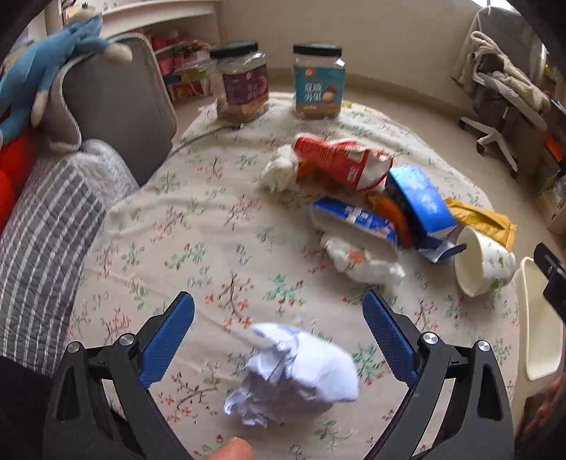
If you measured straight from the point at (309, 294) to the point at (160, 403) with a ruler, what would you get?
19.1 cm.
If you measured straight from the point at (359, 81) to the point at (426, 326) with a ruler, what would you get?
161.8 cm.
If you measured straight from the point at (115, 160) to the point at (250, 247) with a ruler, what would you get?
28.3 cm.
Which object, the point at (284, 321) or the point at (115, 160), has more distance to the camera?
The point at (115, 160).
